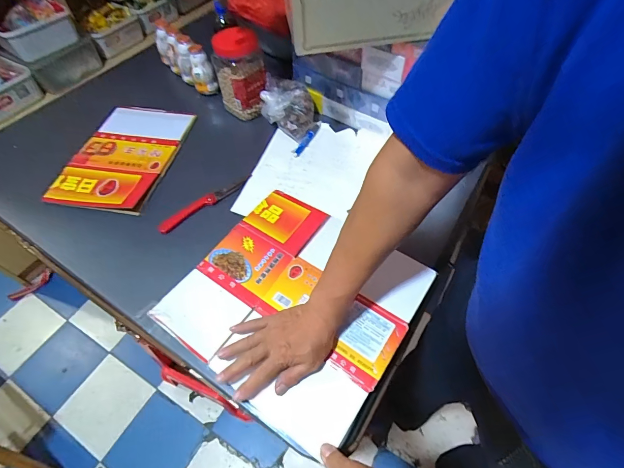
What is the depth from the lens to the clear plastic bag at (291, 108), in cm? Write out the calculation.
Edges: (296, 80), (296, 141)
Real size parallel to the image plane ≈ 14.0 cm
Size in pixels = 141 - 80 = 61 px
Focal length ≈ 340 px
Depth = focal length * real size / size in pixels = 340 * 14.0 / 61 = 78.0 cm
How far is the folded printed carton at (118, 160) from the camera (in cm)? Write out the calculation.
Edges: (42, 199), (195, 116)
Real size parallel to the image plane ≈ 39.0 cm
Size in pixels = sqrt((195 - 42)^2 + (199 - 116)^2) = 174 px
Depth = focal length * real size / size in pixels = 340 * 39.0 / 174 = 76.2 cm
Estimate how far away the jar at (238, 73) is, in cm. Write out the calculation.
Edges: (229, 27), (253, 118)
Real size parallel to the image plane ≈ 21.7 cm
Size in pixels = sqrt((253 - 229)^2 + (118 - 27)^2) = 94 px
Depth = focal length * real size / size in pixels = 340 * 21.7 / 94 = 78.5 cm
